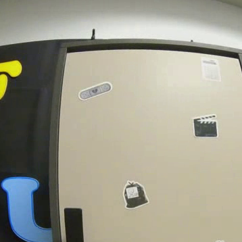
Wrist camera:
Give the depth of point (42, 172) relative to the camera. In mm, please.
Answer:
728
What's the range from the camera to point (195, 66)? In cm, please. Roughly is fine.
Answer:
38
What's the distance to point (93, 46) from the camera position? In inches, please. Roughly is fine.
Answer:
16
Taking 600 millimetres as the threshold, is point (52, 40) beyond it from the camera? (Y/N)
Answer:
Y
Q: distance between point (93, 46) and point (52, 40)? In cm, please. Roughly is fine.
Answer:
62
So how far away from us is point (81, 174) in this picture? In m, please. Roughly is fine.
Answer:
0.33
